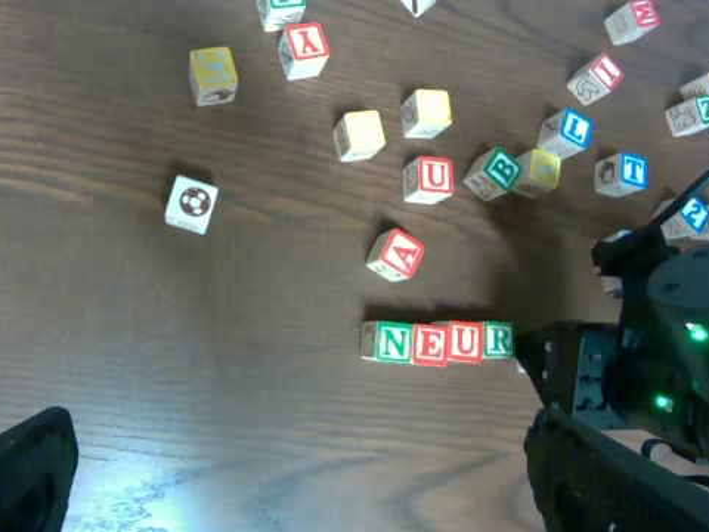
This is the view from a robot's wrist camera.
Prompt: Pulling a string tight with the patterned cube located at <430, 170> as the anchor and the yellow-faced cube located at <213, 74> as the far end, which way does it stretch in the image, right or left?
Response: left

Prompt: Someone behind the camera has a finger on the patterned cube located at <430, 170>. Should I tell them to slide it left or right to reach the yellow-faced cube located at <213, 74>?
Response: left

